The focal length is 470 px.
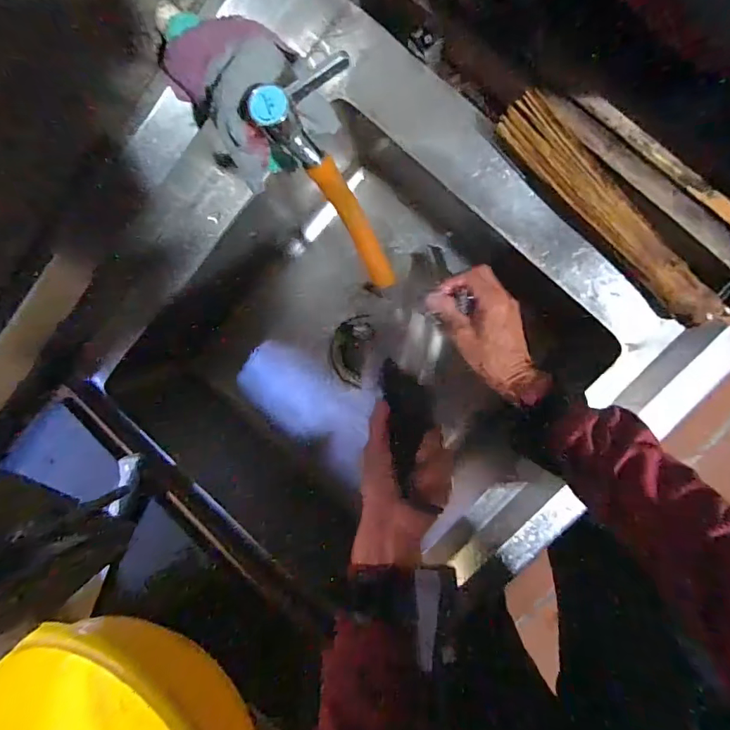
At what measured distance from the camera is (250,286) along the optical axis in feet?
2.33

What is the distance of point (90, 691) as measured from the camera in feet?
1.78

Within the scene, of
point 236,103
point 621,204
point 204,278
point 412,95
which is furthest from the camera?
point 204,278

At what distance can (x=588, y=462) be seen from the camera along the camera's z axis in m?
0.39

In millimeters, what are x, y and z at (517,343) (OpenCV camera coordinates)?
(145, -21, 446)

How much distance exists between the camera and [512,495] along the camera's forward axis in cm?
51.6

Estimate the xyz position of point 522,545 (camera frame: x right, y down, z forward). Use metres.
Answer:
(0.167, 0.189, 0.508)

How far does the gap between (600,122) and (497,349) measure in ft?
0.76

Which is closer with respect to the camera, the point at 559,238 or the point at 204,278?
the point at 559,238

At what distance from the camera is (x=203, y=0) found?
38.7 centimetres

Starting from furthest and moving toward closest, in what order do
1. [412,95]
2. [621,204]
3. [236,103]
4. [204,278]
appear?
[204,278], [412,95], [621,204], [236,103]

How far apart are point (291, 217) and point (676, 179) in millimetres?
489

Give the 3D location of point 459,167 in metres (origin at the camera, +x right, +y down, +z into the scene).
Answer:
(0.098, -0.206, 0.476)

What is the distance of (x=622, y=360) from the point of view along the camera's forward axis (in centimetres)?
48.4

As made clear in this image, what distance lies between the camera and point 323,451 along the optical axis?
76.2cm

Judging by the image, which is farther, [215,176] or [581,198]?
[215,176]

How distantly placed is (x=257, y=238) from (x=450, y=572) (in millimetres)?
514

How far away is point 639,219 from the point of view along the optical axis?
428mm

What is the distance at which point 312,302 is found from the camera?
754mm

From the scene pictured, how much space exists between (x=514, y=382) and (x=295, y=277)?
42.5 cm

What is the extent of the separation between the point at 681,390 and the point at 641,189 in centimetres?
22.0

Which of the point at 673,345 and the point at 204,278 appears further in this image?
the point at 204,278

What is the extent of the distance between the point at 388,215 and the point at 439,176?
23.2 cm
